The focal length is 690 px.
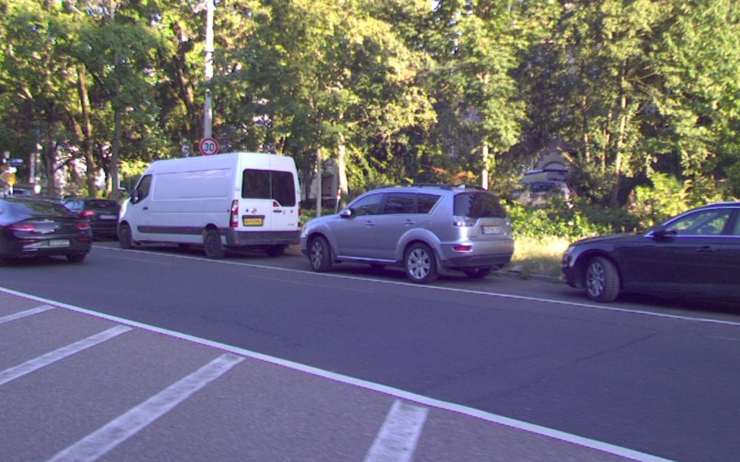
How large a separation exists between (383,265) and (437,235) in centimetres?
138

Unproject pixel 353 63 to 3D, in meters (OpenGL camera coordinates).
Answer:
(-0.43, 4.47, -18.70)

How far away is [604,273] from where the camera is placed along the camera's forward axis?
956 centimetres

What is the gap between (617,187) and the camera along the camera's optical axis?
20.0 meters

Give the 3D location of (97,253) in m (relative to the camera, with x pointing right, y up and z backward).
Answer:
(-5.35, -0.41, -14.07)

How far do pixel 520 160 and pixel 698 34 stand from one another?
8694 millimetres

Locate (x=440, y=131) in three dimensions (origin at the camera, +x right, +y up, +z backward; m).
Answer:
(2.70, 3.69, -25.80)

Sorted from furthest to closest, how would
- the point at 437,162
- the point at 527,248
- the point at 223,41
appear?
the point at 223,41, the point at 437,162, the point at 527,248

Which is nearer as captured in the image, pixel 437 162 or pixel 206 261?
pixel 206 261

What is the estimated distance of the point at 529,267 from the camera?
43.2 feet

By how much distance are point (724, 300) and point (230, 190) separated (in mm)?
10861

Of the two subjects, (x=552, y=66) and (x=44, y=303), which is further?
(x=552, y=66)

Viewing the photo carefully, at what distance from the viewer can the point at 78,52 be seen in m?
21.7

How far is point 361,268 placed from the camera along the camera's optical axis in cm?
1285

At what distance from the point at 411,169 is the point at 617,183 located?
27.8 ft

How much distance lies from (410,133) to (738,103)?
506 inches

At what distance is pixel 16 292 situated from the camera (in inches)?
450

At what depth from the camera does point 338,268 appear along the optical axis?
1335cm

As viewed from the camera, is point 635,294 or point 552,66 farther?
point 552,66

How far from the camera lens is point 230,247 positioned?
1591cm

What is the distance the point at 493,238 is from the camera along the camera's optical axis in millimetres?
11675

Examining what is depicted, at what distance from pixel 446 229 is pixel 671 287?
12.2 feet

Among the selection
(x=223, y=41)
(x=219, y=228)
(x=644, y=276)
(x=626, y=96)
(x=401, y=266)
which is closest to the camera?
(x=644, y=276)
